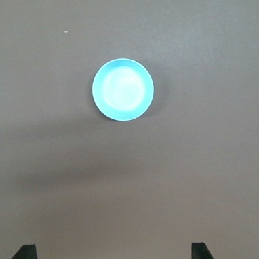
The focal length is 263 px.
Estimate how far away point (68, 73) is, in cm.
54.0
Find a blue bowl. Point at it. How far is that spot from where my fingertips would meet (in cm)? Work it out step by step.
Where the fingertips would meet: pixel (114, 247), depth ≈ 16.4 cm
Blue bowl: pixel (122, 89), depth ≈ 54.4 cm
Ahead = object depth − fingertip depth = 54.4 − 16.4 = 38.0 cm
Right of the fingertips ≈ -0.9 cm
Down from the fingertips ≈ -18.9 cm
Total distance = √(ahead² + right² + down²) = √(38.0² + (-0.9)² + (-18.9)²) = 42.5 cm
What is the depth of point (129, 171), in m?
0.598
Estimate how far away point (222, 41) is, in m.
0.521
